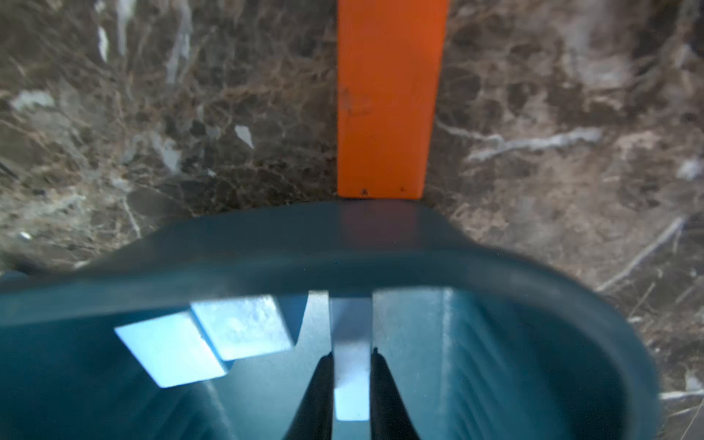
[request] Where's the long orange bar at (x=388, y=95) relative to the claw, left or right?
Options: left | right
[reply] right
[request] What's the image-vertical offset of the long orange bar at (x=388, y=95) from the gripper's line in the wrist camera?
Options: 3 inches down | 3 inches up
[reply] 3 inches up
[request] The long orange bar at (x=388, y=95) is how far from the camera?
Options: 5 inches | 3 inches
[reply] 3 inches
